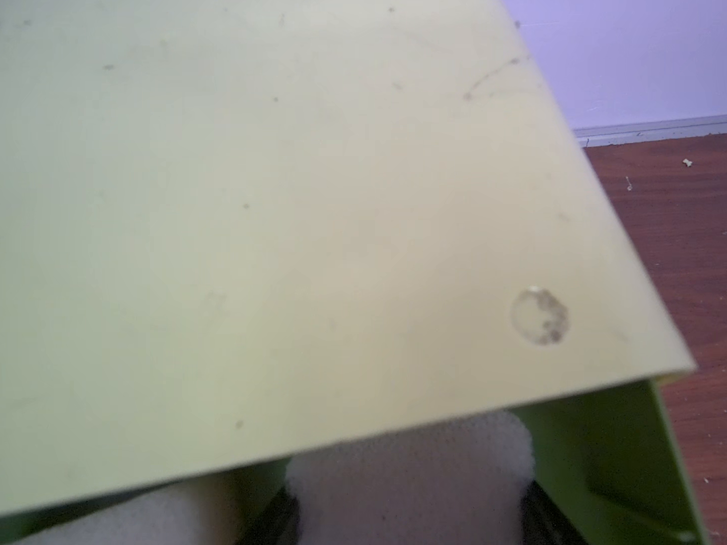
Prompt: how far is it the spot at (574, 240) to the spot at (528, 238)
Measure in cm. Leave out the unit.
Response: 0.8

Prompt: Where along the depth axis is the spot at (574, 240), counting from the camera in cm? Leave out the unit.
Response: 5.6

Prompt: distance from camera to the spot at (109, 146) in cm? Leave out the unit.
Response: 7.8

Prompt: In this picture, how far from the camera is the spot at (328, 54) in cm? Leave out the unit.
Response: 8.6

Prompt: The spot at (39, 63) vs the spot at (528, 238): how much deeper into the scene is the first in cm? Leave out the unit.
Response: 3.6

